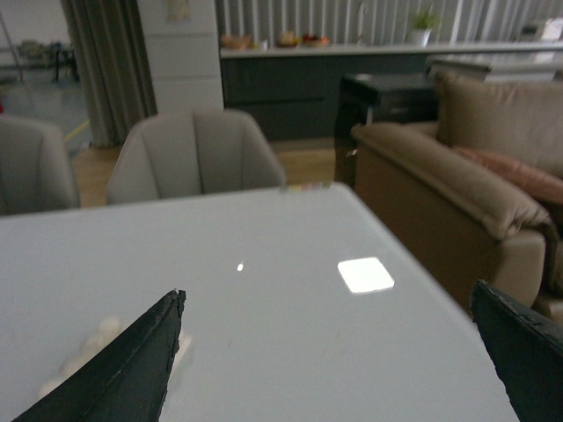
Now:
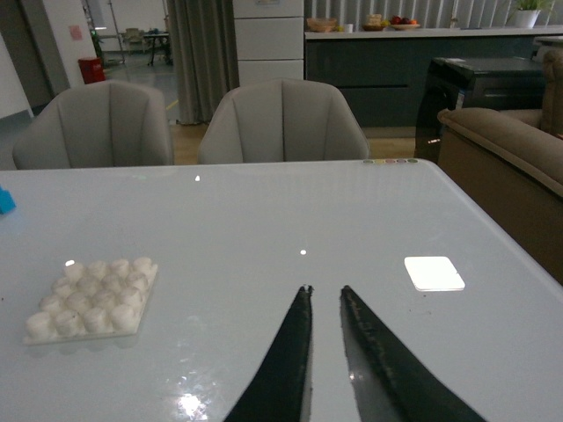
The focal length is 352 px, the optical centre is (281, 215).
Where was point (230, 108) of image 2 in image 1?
[138, 143]
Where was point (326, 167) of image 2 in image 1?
[243, 198]
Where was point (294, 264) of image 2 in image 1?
[210, 315]
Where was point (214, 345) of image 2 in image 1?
out of view
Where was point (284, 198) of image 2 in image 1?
[200, 237]
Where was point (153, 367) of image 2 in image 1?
out of view
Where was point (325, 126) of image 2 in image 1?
[241, 154]
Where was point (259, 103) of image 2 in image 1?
[170, 134]
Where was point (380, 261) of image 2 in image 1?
[296, 301]
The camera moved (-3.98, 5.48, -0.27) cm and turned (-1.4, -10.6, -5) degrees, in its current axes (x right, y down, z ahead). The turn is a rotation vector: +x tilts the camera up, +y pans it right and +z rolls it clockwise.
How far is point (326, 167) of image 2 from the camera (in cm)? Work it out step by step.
Match in image 1: (243, 198)
Lens distortion: small
With the camera's turn undone = (243, 198) rotated by (1.4, 10.6, 5) degrees = (310, 189)
Parallax in y = 189 - 167 = 22 px
Pixels from centre = 189 - 215 = -26 px
Depth = (focal length * move down - pixels from centre * move ahead) / parallax = (352 * 5.48 - (-26) * (-0.27)) / 22 = (1928.96 - 7.02) / 22 = 1921.94 / 22 = 87.4 cm
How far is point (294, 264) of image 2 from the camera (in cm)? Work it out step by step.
Match in image 1: (210, 315)
Lens distortion: small
With the camera's turn undone = (210, 315) rotated by (1.4, 10.6, 5) degrees = (268, 300)
Parallax in y = 300 - 264 = 36 px
Pixels from centre = 300 - 215 = 85 px
Depth = (focal length * move down - pixels from centre * move ahead) / parallax = (352 * 5.48 - 85 * (-0.27)) / 36 = (1928.96 - (-22.95)) / 36 = 1951.91 / 36 = 54.2 cm
